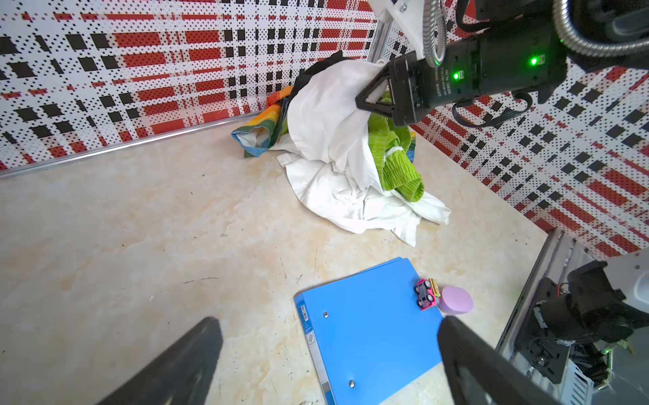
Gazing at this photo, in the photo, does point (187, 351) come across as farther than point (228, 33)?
No

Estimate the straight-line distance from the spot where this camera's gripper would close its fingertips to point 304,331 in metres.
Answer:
0.281

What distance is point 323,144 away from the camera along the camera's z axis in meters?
0.398

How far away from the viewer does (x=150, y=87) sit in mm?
485

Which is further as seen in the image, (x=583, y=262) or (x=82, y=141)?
(x=583, y=262)

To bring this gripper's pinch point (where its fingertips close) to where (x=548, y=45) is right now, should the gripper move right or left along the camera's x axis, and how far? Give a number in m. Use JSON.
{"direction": "right", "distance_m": 0.174}

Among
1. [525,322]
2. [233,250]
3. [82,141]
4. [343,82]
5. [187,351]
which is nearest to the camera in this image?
[187,351]

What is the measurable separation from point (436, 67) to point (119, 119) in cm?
61.9

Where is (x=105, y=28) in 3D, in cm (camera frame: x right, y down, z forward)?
(-38.2, -27.5, 38.7)

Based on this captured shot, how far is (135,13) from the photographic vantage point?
15.61 inches

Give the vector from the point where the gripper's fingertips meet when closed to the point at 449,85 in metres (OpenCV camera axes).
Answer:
(0.123, -0.160, 0.136)

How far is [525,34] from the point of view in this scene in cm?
18.6

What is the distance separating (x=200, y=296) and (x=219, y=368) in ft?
0.316

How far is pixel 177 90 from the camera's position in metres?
0.523

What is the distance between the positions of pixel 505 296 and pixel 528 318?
4.6 centimetres

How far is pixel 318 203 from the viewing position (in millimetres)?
481

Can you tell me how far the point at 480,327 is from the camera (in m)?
0.404

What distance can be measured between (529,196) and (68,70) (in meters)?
1.070

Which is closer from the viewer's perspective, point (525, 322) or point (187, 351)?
point (187, 351)

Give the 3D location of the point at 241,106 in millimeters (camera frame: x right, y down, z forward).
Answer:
(-252, -253, 654)

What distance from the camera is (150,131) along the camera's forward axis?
0.539 metres

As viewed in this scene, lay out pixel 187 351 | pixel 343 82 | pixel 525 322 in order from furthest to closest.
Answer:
pixel 525 322 → pixel 343 82 → pixel 187 351

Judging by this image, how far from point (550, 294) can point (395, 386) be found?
1.284 feet

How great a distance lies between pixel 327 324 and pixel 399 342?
0.116m

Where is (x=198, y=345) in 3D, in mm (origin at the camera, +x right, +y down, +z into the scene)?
(-46, 48, 80)

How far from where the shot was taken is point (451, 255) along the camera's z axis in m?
0.487

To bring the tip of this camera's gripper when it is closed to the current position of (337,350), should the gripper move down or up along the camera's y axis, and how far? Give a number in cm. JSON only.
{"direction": "down", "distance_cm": 14.9}
